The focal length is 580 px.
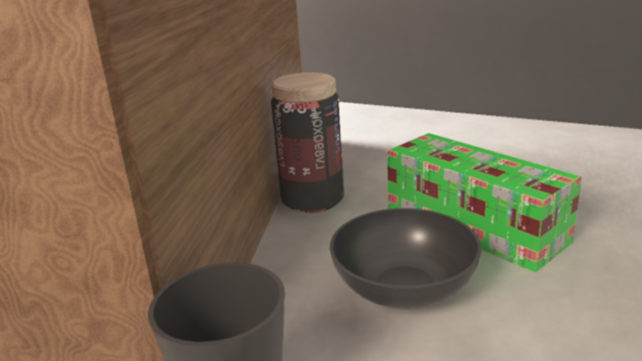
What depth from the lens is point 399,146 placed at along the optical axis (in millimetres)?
608

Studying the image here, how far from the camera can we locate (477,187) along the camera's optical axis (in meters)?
0.527

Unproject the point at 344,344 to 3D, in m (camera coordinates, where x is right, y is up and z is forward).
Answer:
(0.018, -0.125, 0.444)

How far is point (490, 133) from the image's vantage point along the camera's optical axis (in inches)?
32.31

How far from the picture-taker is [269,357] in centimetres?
33.1

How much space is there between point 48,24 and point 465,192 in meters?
0.378

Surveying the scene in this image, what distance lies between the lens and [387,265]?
52.8cm

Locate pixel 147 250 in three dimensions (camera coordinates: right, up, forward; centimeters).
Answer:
(-10.3, -4.1, 34.9)

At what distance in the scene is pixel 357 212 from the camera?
63.2 cm

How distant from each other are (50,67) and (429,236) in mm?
351

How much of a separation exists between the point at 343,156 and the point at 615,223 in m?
0.345

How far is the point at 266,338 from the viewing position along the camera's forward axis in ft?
1.056

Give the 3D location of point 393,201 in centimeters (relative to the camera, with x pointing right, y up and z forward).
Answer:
(7.8, -2.3, 62.1)

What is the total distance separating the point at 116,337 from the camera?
37.7 cm

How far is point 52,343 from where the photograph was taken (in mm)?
386

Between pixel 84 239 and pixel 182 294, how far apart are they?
0.218 feet
